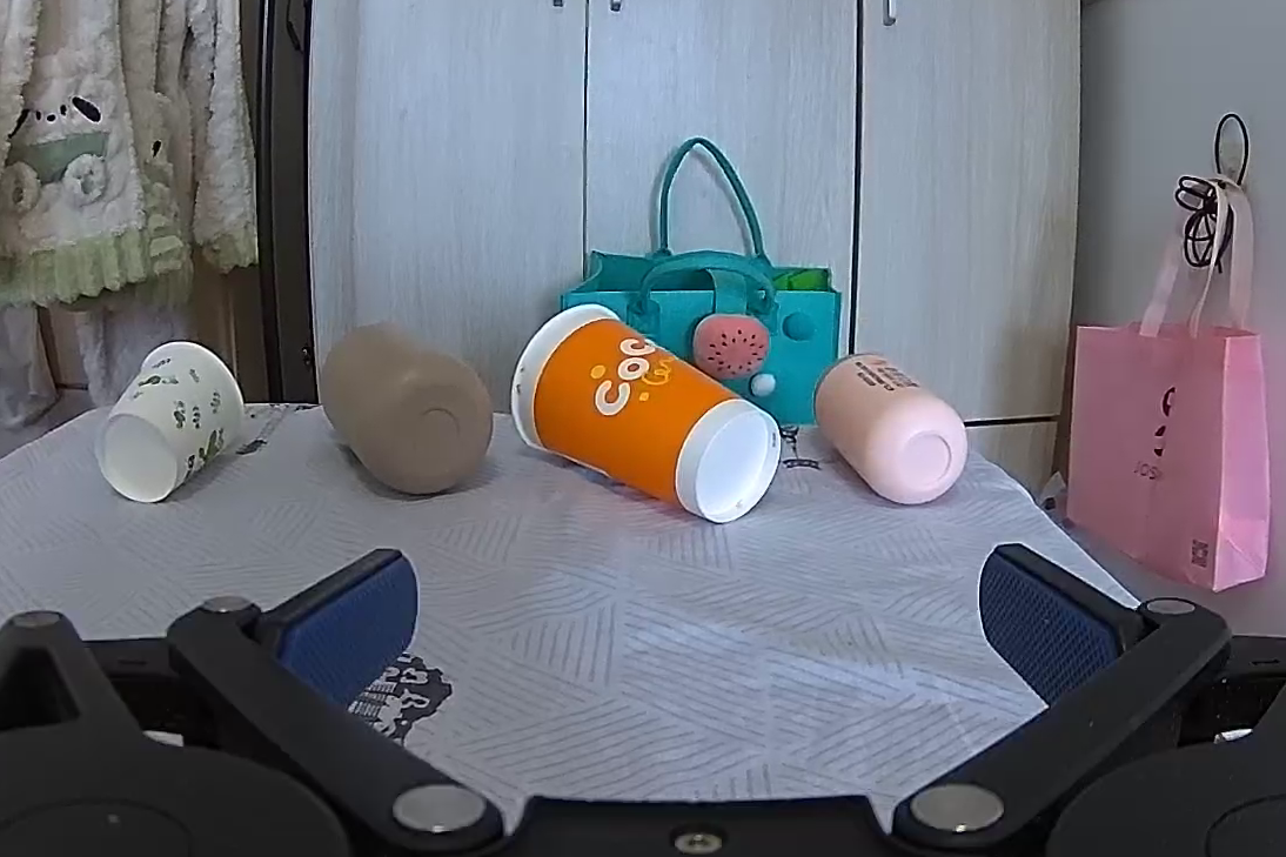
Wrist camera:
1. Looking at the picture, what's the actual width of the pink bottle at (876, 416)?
2.2 inches.
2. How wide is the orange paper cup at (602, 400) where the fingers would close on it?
2.7 inches.
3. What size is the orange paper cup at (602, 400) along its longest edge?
6.0 inches.
